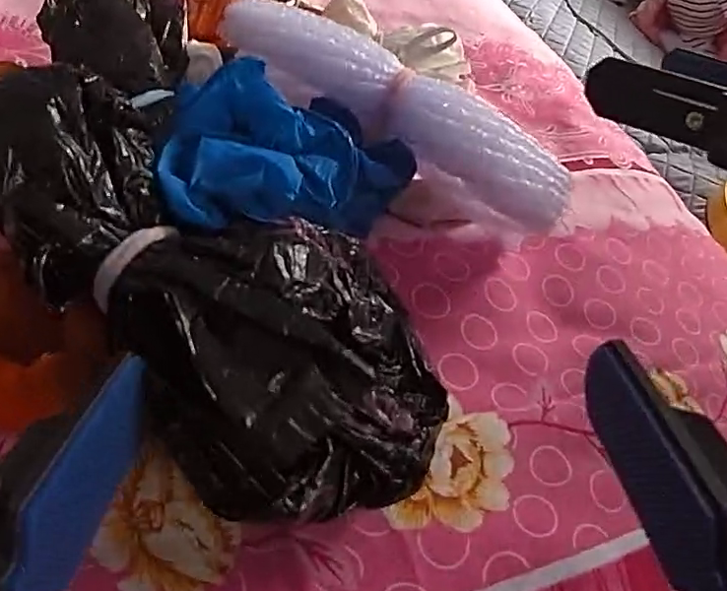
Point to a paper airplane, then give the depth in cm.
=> Paper airplane not found
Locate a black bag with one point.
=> <210, 300>
